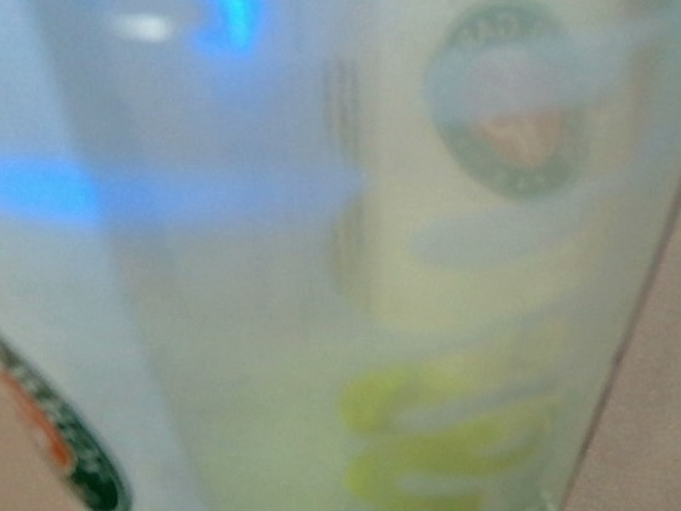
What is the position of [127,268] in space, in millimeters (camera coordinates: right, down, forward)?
(-21, 1, 66)

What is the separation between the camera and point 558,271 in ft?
0.37

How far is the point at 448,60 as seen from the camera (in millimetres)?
88

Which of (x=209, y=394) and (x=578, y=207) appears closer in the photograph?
(x=209, y=394)

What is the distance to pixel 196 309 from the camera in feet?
0.22

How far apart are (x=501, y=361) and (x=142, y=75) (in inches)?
2.58

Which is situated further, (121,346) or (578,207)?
(578,207)

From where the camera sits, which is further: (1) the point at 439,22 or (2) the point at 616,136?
(2) the point at 616,136

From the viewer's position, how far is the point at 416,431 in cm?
8.8

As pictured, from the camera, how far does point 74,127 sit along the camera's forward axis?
6.9 cm

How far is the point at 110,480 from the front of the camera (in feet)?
0.28

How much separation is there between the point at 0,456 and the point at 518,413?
151 millimetres

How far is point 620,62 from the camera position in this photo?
0.15 metres

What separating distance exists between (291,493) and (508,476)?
4.4 cm

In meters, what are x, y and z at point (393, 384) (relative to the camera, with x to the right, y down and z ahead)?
(0.007, 0.016, 0.080)

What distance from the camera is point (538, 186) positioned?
0.10 m

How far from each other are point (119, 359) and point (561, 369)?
112 millimetres

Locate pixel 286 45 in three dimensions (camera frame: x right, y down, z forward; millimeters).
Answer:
(-6, -24, 75)

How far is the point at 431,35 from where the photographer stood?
86 millimetres

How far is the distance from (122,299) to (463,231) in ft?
0.13

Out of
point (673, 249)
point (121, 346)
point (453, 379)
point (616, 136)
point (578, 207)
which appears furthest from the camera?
point (673, 249)

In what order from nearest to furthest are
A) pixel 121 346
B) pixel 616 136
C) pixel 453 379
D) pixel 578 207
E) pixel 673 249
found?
pixel 121 346
pixel 453 379
pixel 578 207
pixel 616 136
pixel 673 249
